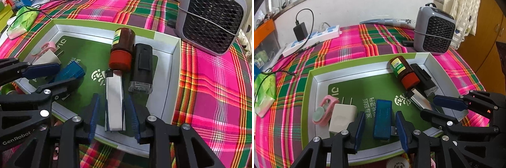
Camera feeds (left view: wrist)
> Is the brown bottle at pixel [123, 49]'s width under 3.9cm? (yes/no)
Yes
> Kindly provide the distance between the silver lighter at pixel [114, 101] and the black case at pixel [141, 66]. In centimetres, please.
Around 5.1cm
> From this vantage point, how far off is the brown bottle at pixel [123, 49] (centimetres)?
Around 13.9cm
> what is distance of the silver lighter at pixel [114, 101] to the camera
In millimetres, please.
Around 125mm
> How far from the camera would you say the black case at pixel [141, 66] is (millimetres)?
Around 130mm
